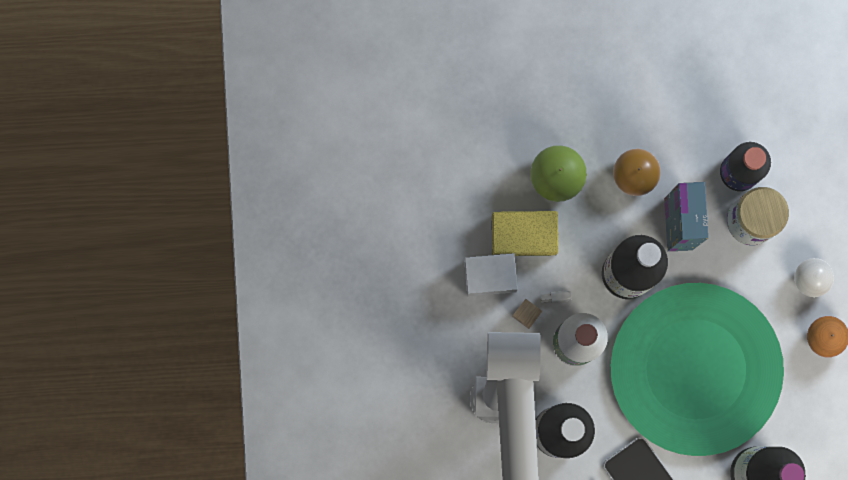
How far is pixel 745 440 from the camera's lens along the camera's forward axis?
300.6 centimetres

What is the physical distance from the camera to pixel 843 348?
299.2 cm

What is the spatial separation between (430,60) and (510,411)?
82.0 centimetres

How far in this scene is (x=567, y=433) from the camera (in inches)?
107.16

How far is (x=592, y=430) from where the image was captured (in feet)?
9.28

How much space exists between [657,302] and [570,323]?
0.677ft

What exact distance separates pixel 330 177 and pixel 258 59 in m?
0.21

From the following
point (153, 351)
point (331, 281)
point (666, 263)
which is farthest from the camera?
point (153, 351)

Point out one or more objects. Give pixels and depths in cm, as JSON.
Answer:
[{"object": "can", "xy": [757, 216], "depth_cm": 294.3}]

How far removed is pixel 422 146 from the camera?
3.06 metres

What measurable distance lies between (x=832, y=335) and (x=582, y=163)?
1.426ft

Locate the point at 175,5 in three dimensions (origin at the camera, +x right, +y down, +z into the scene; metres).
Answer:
(-0.469, -0.443, 3.914)

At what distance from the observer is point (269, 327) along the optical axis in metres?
3.04

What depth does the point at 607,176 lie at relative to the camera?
3060 mm

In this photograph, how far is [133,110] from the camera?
3.89 metres

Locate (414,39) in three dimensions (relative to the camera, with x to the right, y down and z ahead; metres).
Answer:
(-0.014, -0.298, 3.081)

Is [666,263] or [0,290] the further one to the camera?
[0,290]
